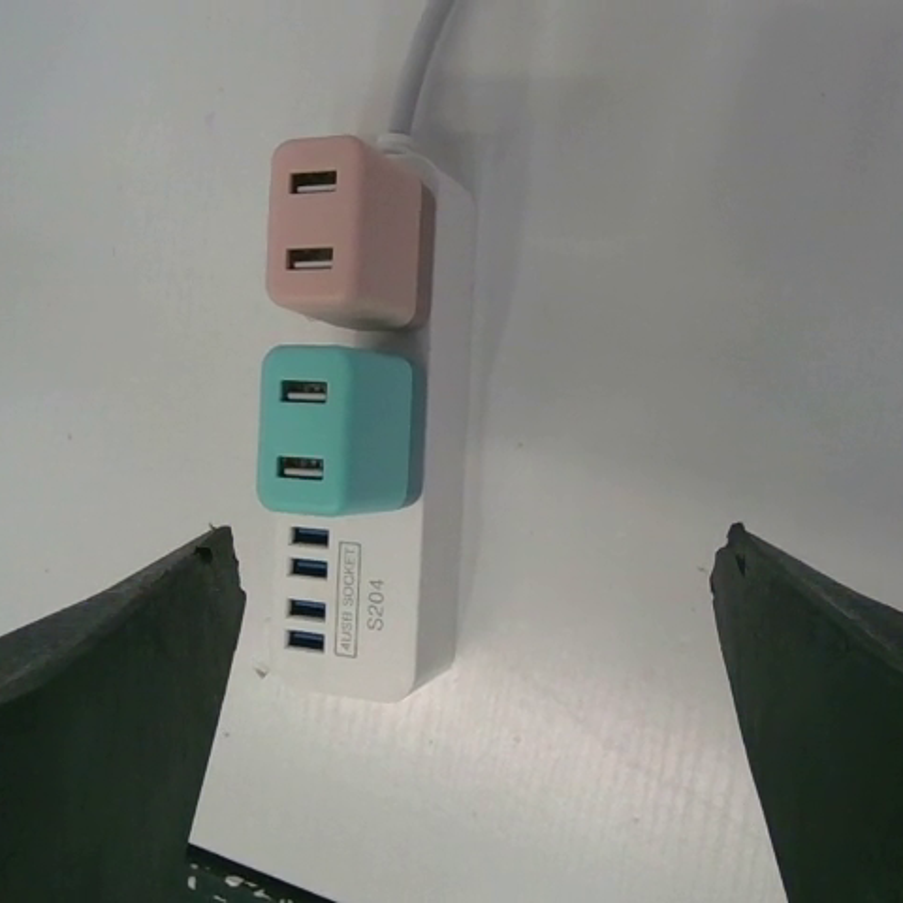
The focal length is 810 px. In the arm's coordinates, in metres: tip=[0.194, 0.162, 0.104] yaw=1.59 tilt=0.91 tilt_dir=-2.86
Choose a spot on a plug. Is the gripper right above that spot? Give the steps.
Plug: at (343, 192)
Going straight down, the gripper lands at: (587, 500)
Gap right in the image ≈ -0.043 m
Gap up in the image ≈ 0.076 m
Image right, in the arm's axes = (cos(yaw), sin(yaw)) = (cos(1.59), sin(1.59)) = (-0.019, 1.000)
Image up, in the arm's axes = (-sin(yaw), cos(yaw)) = (-1.000, -0.019)
Move = gap right · image right + gap up · image up = -0.043 · (-0.019, 1.000) + 0.076 · (-1.000, -0.019) = (-0.075, -0.044) m
New position = tip + move = (0.194, 0.162) + (-0.075, -0.044) = (0.119, 0.118) m
Distance to move = √((-0.075)² + (-0.044)²) = 0.087 m
Lined up (within 0.02 m)? 0.087 ≥ 0.02, so no
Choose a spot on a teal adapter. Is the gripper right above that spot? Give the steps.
Teal adapter: at (337, 390)
Going straight down, the gripper lands at: (587, 500)
Gap right in the image ≈ -0.043 m
Gap up in the image ≈ 0.030 m
Image right, in the arm's axes = (cos(yaw), sin(yaw)) = (cos(1.59), sin(1.59)) = (-0.019, 1.000)
Image up, in the arm's axes = (-sin(yaw), cos(yaw)) = (-1.000, -0.019)
Move = gap right · image right + gap up · image up = -0.043 · (-0.019, 1.000) + 0.030 · (-1.000, -0.019) = (-0.029, -0.044) m
New position = tip + move = (0.194, 0.162) + (-0.029, -0.044) = (0.165, 0.118) m
Distance to move = √((-0.029)² + (-0.044)²) = 0.053 m
Lined up (within 0.02 m)? 0.053 ≥ 0.02, so no
